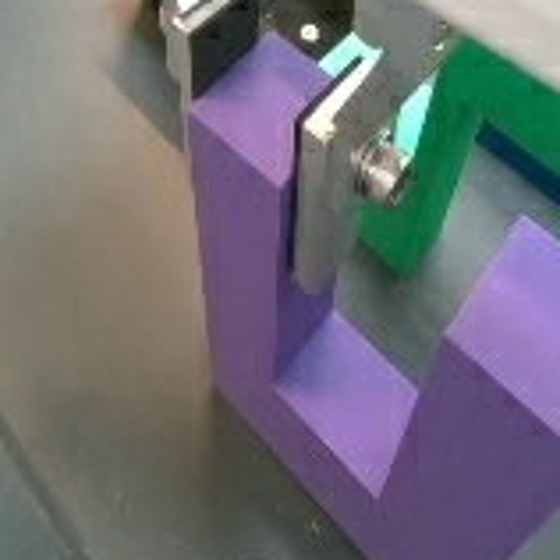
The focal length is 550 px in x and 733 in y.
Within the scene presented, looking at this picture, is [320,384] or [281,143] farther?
[320,384]

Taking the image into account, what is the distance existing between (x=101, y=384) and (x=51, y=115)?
0.119 meters

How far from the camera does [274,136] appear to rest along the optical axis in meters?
0.129

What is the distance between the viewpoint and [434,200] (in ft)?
0.713

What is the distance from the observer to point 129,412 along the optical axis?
0.664 ft

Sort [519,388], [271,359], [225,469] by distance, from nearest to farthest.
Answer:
[519,388], [271,359], [225,469]

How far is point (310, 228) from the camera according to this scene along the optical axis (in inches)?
5.18

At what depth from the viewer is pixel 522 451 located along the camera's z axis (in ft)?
0.347

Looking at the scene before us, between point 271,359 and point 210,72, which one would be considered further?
point 271,359

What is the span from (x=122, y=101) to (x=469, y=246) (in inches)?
6.81

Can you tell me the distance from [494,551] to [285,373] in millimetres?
75

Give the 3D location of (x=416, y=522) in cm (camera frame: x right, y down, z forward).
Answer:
(3.7, 4.9, 15.0)

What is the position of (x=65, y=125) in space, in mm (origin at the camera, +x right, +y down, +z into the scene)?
(-105, -56, 266)

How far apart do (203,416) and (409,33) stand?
13.3cm

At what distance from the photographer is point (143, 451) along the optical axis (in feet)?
0.643

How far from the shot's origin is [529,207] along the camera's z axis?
261 millimetres

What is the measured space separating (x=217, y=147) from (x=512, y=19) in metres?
0.076

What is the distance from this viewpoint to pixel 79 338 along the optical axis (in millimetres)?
215

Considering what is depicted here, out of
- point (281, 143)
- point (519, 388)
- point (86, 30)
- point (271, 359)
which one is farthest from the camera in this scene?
point (86, 30)

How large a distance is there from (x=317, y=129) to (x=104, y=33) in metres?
0.225

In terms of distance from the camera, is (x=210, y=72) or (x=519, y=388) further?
(x=210, y=72)

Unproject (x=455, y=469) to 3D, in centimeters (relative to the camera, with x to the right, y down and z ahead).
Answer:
(3.9, 3.2, 12.5)

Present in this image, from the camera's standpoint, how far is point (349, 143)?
11.6 centimetres
